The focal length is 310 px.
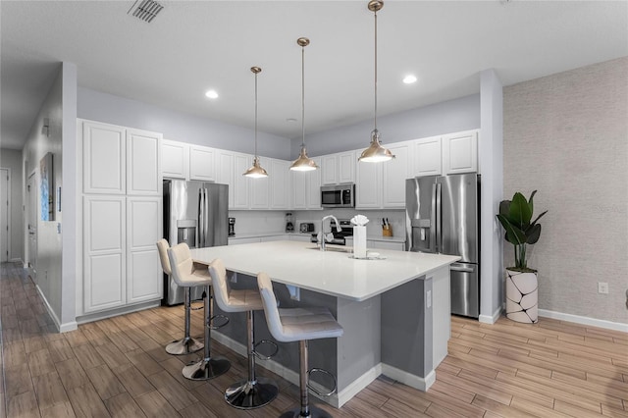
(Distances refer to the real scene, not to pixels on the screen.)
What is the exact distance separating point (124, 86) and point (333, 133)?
3.54m

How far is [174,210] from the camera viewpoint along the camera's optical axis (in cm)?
430

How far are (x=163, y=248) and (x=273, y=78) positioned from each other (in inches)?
92.3

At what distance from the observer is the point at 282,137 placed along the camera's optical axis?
267 inches

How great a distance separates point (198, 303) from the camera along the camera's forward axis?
4.44 meters

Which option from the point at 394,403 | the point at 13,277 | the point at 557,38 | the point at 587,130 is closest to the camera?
the point at 394,403

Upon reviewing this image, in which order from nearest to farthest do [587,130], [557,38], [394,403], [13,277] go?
[394,403] < [557,38] < [587,130] < [13,277]

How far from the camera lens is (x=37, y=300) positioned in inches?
179

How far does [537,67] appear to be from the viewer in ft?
11.5

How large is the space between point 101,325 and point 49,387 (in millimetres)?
1364

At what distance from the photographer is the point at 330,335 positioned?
68.1 inches

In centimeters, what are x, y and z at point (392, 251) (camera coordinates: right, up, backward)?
(77, -42, -304)

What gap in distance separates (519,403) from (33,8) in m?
4.59

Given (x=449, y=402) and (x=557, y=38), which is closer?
(x=449, y=402)

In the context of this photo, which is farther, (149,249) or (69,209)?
(149,249)

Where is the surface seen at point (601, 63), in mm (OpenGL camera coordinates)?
(3164, 1606, -3400)

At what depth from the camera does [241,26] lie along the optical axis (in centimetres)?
270

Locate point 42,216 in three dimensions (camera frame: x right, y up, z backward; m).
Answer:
(-3.91, -0.11, -4.45)

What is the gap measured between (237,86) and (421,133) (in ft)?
9.32

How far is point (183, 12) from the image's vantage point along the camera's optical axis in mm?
2490

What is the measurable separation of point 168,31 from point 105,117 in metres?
2.19

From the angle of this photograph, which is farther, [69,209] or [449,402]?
[69,209]

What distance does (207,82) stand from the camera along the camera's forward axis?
387 cm
